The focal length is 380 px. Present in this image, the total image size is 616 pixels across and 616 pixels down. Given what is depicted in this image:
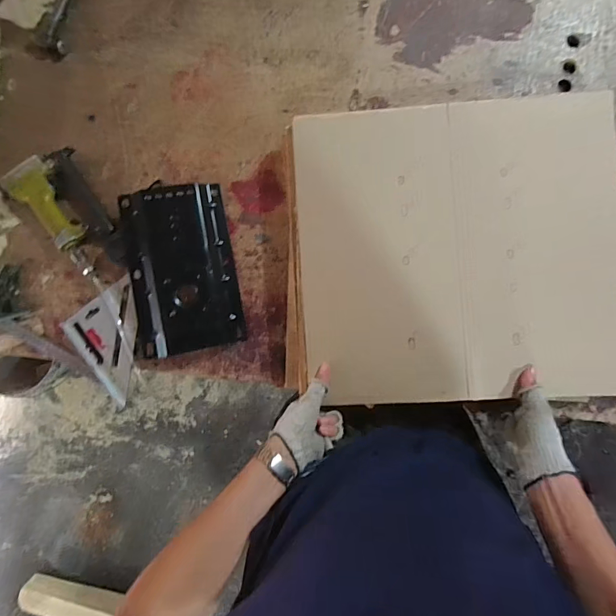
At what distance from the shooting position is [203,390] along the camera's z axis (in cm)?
137.6

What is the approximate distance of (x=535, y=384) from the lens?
1.830ft

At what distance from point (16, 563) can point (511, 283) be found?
1.867m

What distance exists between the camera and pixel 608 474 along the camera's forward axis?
4.317 ft

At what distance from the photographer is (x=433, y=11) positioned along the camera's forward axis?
0.612 meters

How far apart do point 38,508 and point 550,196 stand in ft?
5.921

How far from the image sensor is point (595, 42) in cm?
61.5

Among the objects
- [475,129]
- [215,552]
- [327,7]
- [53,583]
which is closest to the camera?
[215,552]

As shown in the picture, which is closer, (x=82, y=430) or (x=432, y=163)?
(x=432, y=163)

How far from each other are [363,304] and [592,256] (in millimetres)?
318

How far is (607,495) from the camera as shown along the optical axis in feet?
4.297

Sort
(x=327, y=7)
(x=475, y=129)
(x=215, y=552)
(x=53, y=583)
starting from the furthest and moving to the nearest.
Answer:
(x=53, y=583) > (x=327, y=7) > (x=475, y=129) > (x=215, y=552)

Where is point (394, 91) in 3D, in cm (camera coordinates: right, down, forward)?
(14.2, -36.6, 61.6)

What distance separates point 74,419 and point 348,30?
1.492 meters

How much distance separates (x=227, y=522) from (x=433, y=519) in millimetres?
239

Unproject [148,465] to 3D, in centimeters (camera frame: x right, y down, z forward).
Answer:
(-59.1, 56.9, 139.3)

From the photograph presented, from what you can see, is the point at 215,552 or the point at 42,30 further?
the point at 42,30

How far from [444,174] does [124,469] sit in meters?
1.447

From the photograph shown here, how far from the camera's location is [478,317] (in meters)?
0.569

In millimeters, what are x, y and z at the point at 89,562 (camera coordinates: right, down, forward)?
(-806, 922, 1401)

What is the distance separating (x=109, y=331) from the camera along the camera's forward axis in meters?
0.635

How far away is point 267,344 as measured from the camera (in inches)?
25.29

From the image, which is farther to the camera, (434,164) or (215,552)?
(434,164)
